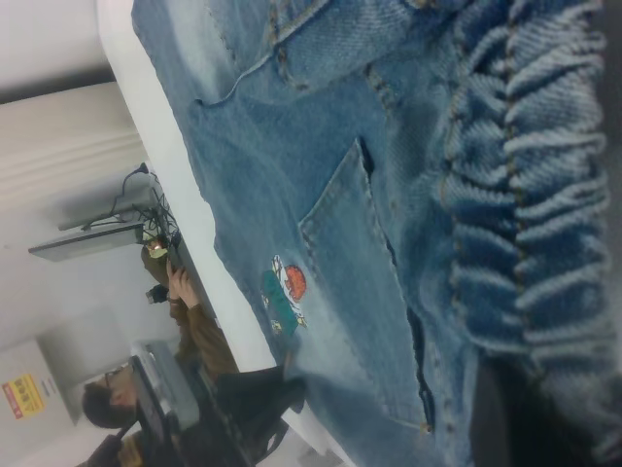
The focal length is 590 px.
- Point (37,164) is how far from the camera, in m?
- 1.01 m
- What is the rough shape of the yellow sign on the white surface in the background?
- Rectangular
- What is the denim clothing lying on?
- A white surface, likely a table
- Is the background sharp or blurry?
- Somewhat blurry
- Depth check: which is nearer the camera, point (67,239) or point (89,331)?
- point (67,239)
